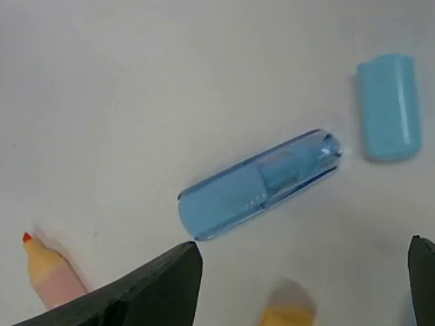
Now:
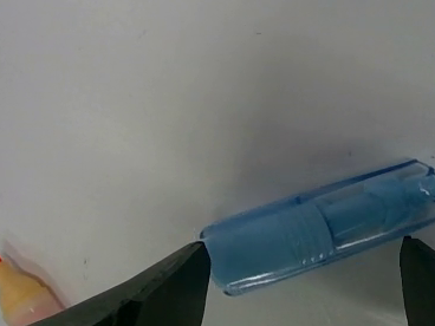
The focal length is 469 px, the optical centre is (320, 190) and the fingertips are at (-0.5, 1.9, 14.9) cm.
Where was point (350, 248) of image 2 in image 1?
[280, 196]
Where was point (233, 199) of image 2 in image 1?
[201, 169]
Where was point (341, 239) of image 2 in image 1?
[272, 189]
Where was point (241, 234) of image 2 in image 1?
[205, 193]
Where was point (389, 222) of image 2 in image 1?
[303, 173]
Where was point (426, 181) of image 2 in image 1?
[325, 142]
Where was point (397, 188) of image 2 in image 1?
[307, 149]
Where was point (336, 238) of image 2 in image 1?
[269, 188]
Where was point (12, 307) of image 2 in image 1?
[37, 272]
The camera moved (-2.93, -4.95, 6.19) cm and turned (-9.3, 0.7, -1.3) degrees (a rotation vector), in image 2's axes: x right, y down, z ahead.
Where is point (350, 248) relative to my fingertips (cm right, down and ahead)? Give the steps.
Match in image 1: (280, 196)
Lens distortion: small
Without the rotation = (280, 196) rotated by (9.3, -0.7, 1.3) degrees = (274, 118)
Disparity in y = 118 - 248 = -130 px
Pixels from centre = 118 - 190 = -72 px
Depth = (focal length * move down - pixels from centre * move ahead) / disparity = (469 * (-4.95) - (-72) * 6.19) / (-130) = (-2321.55 - (-445.68)) / (-130) = -1875.87 / (-130) = 14.4 cm
Right of the camera = (x - centre x) * depth / focal length = (350 - 320) * 14.4 / 469 = 0.9 cm
Down from the camera = (y - centre y) * depth / focal length = (248 - 190) * 14.4 / 469 = 1.8 cm
From the fingertips = (right, down, depth) - fingertips = (0.9, 1.8, 14.4) - (-0.5, 1.9, 14.9) = (1.4, -0.1, -0.5) cm
If I closed now, would that point be between the fingertips? yes
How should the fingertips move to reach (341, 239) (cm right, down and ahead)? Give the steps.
Match in image 1: (272, 189)
Lens distortion: small
Without the rotation = (272, 189) rotated by (9.3, -0.7, 1.3) degrees = (266, 111)
Disparity in y = 111 - 239 = -128 px
Pixels from centre = 111 - 190 = -79 px
Depth = (focal length * move down - pixels from centre * move ahead) / disparity = (469 * (-4.95) - (-79) * 6.19) / (-128) = (-2321.55 - (-489.01)) / (-128) = -1832.54 / (-128) = 14.3 cm
Right of the camera = (x - centre x) * depth / focal length = (341 - 320) * 14.3 / 469 = 0.6 cm
Down from the camera = (y - centre y) * depth / focal length = (239 - 190) * 14.3 / 469 = 1.5 cm
From the fingertips = (right, down, depth) - fingertips = (0.6, 1.5, 14.3) - (-0.5, 1.9, 14.9) = (1.1, -0.4, -0.6) cm
If I closed now, would that point be between the fingertips? yes
